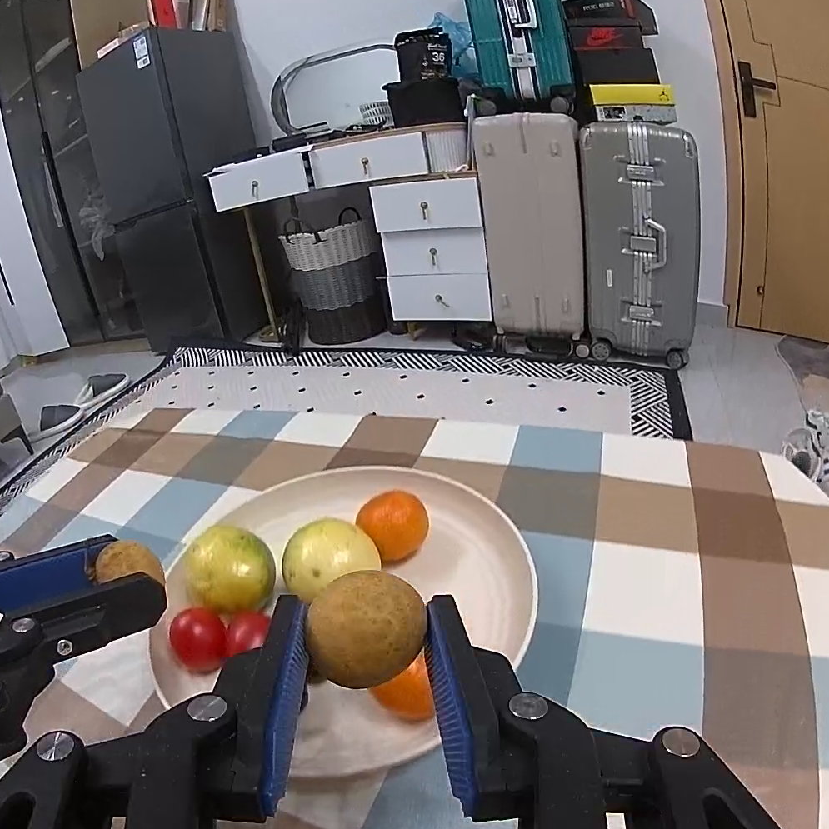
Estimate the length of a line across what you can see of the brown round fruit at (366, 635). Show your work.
Real size ~ 2.9 cm
Endpoints: (366, 570), (366, 687)
Apparent size = 687 - 570 = 117 px
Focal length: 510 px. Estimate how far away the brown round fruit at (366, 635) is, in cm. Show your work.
Depth = focal length * real size / apparent size = 510 * 2.9 / 117 = 12.6 cm
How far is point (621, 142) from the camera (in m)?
1.204
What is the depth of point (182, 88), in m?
1.639
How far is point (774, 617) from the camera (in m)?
0.222
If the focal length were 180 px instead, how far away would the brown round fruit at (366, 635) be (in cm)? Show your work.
Depth = focal length * real size / apparent size = 180 * 2.9 / 117 = 4.5 cm
